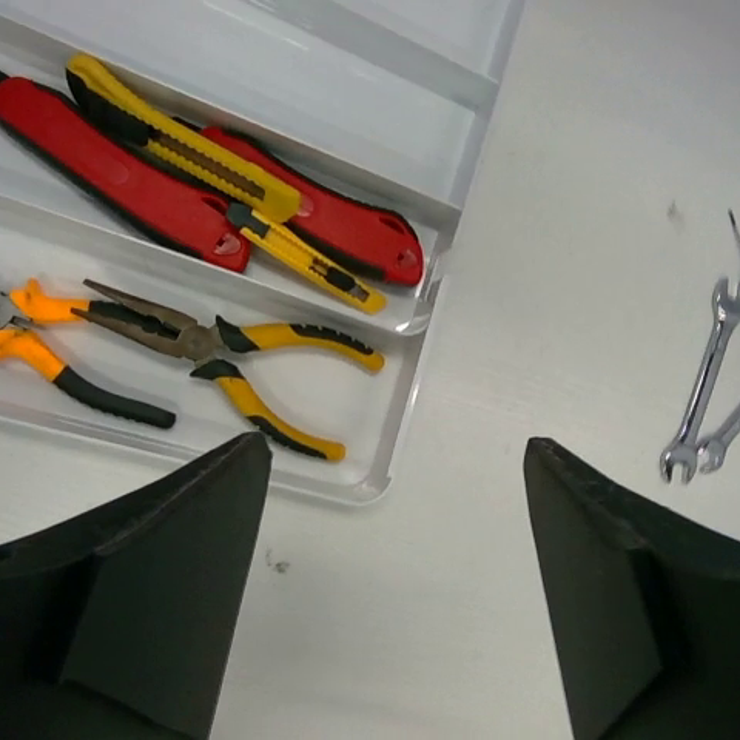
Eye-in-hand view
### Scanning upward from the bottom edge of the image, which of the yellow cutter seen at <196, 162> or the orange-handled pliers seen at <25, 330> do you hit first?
the orange-handled pliers

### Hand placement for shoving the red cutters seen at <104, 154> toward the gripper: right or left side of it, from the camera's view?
left

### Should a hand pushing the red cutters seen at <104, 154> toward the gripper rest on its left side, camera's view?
yes

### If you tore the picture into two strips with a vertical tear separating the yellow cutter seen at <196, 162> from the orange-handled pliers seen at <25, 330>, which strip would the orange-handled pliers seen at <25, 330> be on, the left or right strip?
left

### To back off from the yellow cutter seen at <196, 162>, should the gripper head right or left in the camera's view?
right

